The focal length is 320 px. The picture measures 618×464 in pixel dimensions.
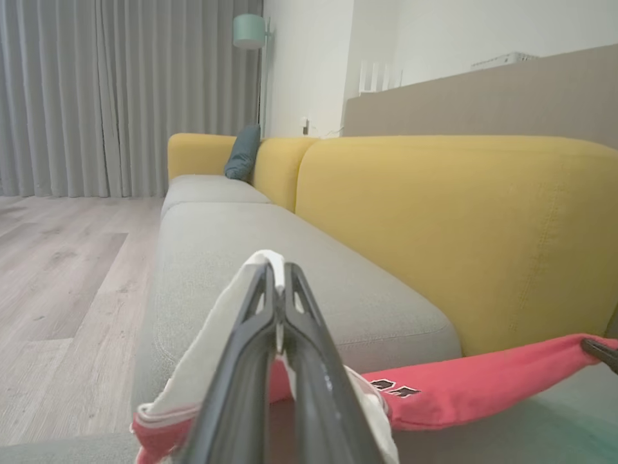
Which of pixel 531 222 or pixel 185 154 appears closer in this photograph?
pixel 531 222

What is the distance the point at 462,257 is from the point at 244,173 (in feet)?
6.100

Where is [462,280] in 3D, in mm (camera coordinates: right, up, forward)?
(304, -96, 650)

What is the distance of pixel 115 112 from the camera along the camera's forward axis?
3009 mm

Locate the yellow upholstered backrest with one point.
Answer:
(470, 232)

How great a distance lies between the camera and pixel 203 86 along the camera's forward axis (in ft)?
10.759

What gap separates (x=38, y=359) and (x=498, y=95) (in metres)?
1.515

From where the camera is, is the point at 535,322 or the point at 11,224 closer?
the point at 535,322

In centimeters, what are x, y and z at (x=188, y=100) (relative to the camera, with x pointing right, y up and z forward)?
(-126.9, 139.7, 325.5)

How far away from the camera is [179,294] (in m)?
0.553

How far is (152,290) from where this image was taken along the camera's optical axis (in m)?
0.612

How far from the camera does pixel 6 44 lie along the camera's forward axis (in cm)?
250.9

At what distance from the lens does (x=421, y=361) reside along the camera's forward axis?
0.540 meters

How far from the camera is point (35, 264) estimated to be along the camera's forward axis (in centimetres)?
138.4

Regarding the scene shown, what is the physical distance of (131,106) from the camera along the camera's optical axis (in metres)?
3.055

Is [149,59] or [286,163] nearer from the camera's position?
[286,163]

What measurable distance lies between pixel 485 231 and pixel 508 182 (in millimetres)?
92

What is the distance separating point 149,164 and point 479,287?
3.437 m
